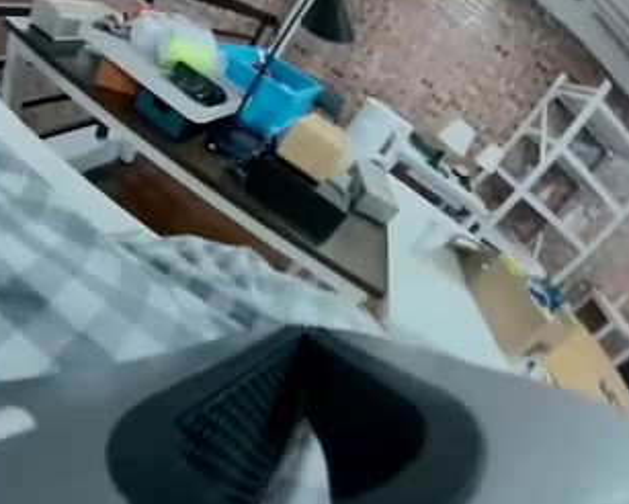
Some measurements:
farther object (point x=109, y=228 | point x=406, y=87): Point x=406, y=87.
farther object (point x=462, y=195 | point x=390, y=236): Point x=462, y=195.
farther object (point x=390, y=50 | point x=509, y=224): Point x=509, y=224.
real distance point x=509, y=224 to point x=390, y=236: 2.6 m.
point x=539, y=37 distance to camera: 1.8 m.
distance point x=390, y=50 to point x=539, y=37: 1.3 m.
